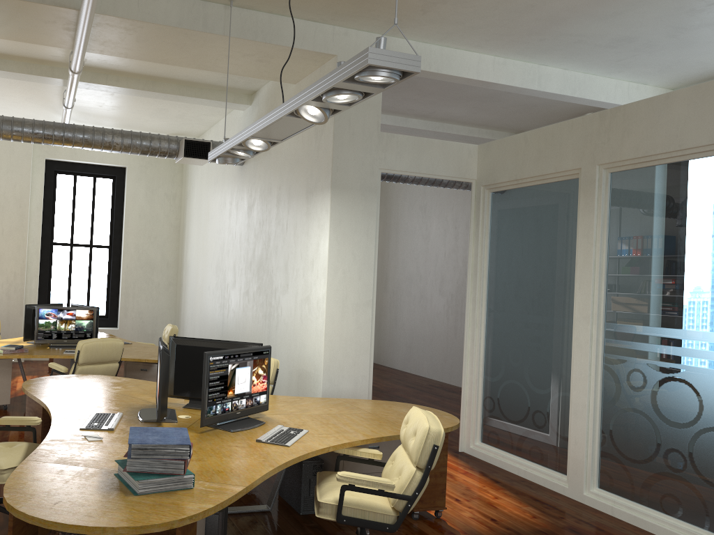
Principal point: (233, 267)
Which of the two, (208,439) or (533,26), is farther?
(533,26)

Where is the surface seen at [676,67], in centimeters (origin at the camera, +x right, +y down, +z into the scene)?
(504, -227, 704)

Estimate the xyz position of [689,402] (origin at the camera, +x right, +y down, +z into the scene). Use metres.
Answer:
(3.40, 1.01, 4.61)

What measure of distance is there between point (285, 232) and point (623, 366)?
3690mm

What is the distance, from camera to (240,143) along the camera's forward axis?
4.96 m

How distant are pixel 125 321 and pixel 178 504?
32.4 ft

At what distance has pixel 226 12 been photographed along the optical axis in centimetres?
598

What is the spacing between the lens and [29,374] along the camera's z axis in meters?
10.4

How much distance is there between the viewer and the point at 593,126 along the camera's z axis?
17.9 feet

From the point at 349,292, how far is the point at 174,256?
22.8 feet

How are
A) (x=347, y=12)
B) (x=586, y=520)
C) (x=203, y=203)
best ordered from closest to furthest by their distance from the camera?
(x=586, y=520), (x=347, y=12), (x=203, y=203)

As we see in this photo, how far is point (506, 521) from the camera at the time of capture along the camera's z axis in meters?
4.85

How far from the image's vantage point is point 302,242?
22.8 ft

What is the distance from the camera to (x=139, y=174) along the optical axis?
1265cm

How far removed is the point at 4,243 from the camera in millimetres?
11641

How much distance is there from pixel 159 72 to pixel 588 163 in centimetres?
513

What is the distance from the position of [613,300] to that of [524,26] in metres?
2.83

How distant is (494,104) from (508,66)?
187cm

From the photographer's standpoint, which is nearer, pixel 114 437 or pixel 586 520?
pixel 114 437

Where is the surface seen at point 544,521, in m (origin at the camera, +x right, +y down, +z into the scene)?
(2.46, 2.01, 4.89)

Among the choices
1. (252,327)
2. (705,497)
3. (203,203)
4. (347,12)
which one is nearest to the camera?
(705,497)

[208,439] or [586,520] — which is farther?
[586,520]

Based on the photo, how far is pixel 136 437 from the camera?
10.4 ft
